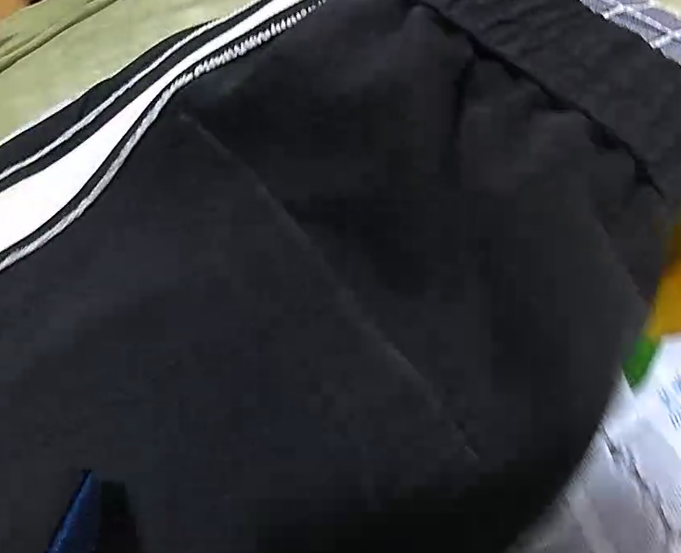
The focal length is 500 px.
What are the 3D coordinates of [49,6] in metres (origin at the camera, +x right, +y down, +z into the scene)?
(-0.361, -0.387, 0.528)

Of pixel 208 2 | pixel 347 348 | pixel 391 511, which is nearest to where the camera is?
pixel 391 511

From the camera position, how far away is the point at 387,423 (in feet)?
0.350

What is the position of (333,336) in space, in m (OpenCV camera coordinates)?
(-0.002, 0.014, 0.120)

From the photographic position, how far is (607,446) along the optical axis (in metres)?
0.107

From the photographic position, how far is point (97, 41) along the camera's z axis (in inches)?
15.12

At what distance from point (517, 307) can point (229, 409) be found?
0.238ft

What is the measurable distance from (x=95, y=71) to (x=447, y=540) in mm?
378

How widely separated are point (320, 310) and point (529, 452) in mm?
60

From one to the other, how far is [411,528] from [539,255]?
7.1cm

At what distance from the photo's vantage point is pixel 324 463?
103 millimetres

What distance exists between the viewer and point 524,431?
0.340 ft

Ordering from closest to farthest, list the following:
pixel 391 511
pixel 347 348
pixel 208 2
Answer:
pixel 391 511, pixel 347 348, pixel 208 2

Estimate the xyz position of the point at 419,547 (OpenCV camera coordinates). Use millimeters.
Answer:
(19, 55, 94)

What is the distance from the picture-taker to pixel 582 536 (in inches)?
3.80

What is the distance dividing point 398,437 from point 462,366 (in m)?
0.022

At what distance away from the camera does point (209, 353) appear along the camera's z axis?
120 mm

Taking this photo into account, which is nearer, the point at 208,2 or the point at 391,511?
the point at 391,511

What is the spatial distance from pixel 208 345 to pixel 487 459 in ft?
0.236

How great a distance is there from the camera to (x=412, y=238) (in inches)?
5.09

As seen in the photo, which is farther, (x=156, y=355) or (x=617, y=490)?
(x=156, y=355)

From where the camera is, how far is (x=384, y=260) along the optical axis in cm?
12.9
